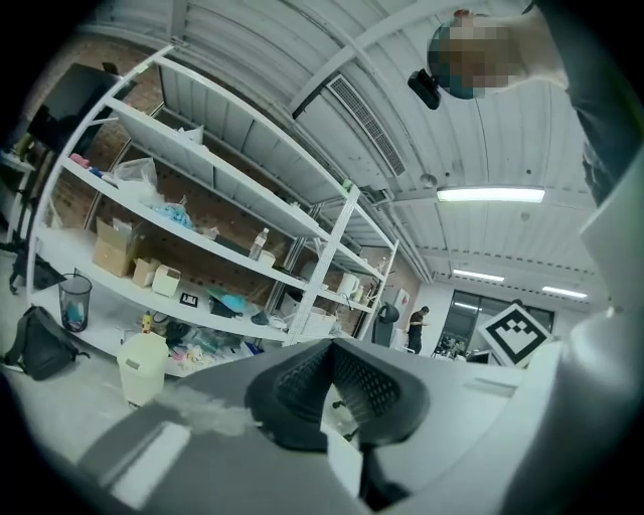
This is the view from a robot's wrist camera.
(1) Under 150 cm from the camera, the spot at (257,262)?
(1) No
(2) Yes
Solution: 2
(2) Guess how far the spot at (435,235) is from the lens.
(1) 275 cm
(2) 154 cm
(3) 48 cm
(4) 86 cm
Solution: 1
(3) The spot at (293,299) or the spot at (420,299), which one's closer?
(1) the spot at (420,299)
(2) the spot at (293,299)
Solution: 2
(4) distance camera the spot at (310,212)
(1) 171 cm
(2) 366 cm
Solution: 1
(5) Could you estimate how far the spot at (247,276) is from the camera?
(1) 245 cm
(2) 81 cm
(3) 141 cm
Solution: 3
(6) What's the depth to the spot at (363,206)?
(1) 158 cm
(2) 235 cm
Solution: 2
